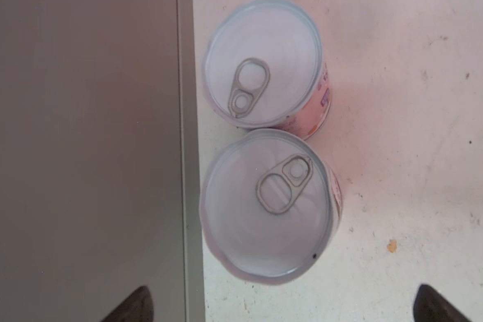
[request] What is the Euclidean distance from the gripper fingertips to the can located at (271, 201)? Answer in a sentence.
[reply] The straight-line distance between the gripper tips and the can located at (271, 201) is 5.5 centimeters.
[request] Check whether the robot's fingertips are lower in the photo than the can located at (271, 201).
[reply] Yes.
